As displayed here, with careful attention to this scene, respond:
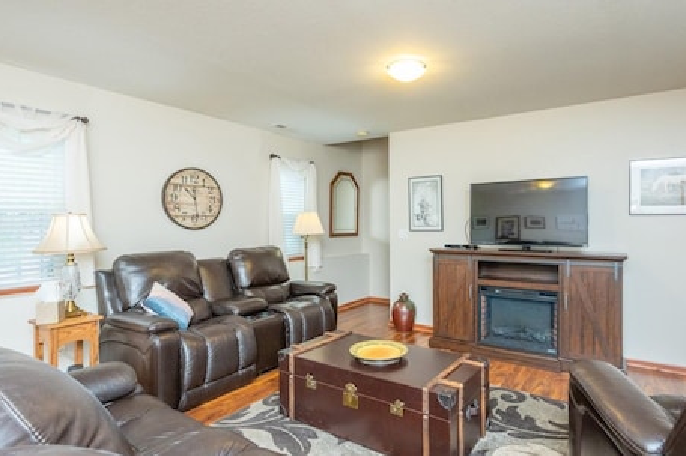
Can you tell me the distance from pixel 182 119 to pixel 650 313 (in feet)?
16.0

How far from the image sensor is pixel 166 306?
3092 mm

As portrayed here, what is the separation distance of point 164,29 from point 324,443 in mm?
2590

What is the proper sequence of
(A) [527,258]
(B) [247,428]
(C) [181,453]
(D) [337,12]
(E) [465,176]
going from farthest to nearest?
1. (E) [465,176]
2. (A) [527,258]
3. (B) [247,428]
4. (D) [337,12]
5. (C) [181,453]

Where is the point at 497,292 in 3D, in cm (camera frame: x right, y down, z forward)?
(157, 65, 386)

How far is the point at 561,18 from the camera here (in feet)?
6.94

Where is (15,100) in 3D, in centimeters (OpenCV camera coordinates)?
(-240, -95, 317)

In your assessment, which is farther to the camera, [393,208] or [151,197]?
[393,208]

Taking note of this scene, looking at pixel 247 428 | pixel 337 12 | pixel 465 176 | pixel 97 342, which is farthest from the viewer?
pixel 465 176

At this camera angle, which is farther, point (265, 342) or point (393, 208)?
point (393, 208)

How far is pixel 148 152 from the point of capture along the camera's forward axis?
396cm

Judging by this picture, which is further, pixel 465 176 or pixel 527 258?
pixel 465 176

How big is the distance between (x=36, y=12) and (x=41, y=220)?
1654mm

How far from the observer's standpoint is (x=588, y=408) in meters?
1.51

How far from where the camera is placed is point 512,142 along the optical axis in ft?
13.5

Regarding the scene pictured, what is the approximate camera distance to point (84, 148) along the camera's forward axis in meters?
3.47

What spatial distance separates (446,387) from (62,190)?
331cm

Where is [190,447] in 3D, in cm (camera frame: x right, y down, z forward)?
(-52, 76, 144)

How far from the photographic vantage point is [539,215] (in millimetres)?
3719

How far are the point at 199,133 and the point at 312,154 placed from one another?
5.73 ft

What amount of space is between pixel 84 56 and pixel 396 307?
3701 mm

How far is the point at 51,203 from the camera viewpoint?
3373 mm

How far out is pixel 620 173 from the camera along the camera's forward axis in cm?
351
